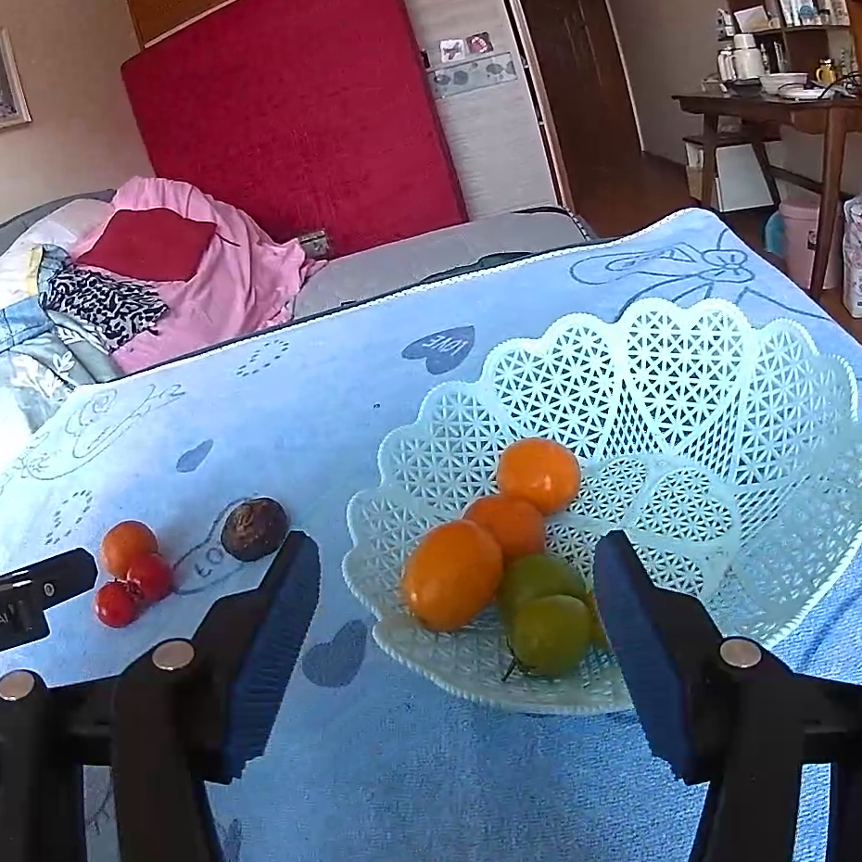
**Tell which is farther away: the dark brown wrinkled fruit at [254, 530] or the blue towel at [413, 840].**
The dark brown wrinkled fruit

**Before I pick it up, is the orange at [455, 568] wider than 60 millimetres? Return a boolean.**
False

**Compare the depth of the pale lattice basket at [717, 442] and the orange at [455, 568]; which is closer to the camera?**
The orange

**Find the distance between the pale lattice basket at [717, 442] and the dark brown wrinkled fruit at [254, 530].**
248 millimetres

